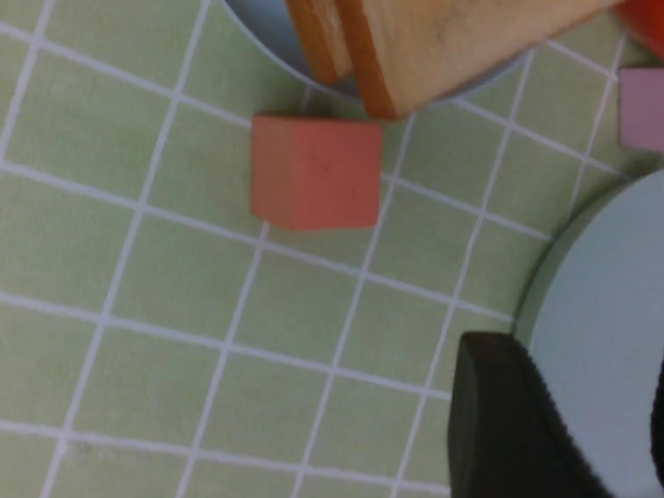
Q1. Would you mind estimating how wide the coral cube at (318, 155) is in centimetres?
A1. about 4.5cm

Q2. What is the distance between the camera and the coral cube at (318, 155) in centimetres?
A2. about 25.7cm

